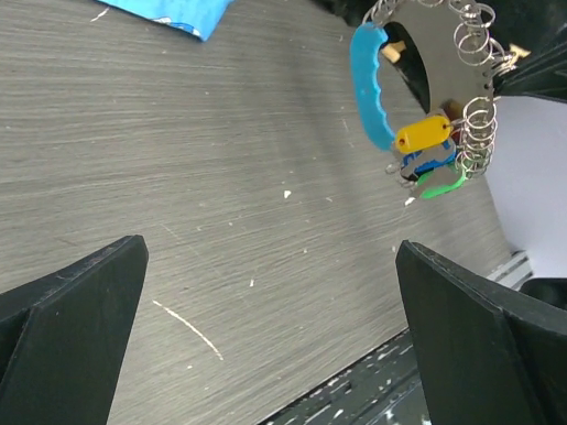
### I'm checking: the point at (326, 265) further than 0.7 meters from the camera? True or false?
False

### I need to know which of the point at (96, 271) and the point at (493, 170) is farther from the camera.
point at (493, 170)

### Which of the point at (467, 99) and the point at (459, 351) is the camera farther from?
point at (467, 99)

